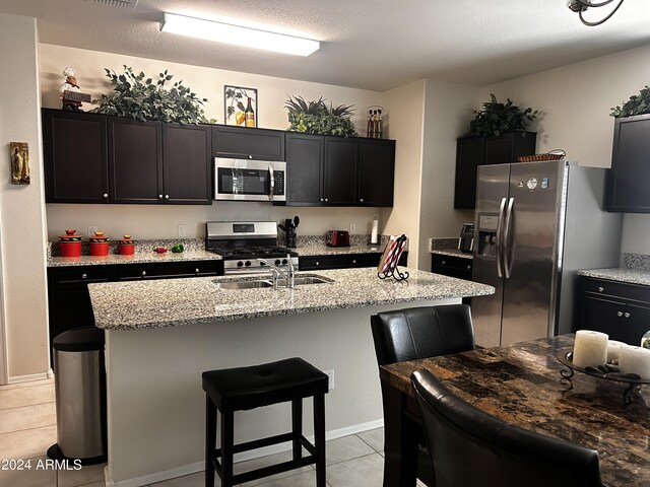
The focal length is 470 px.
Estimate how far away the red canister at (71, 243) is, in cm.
403.9
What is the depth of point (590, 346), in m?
1.500
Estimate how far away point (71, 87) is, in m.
3.930
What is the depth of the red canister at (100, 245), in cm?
414.8
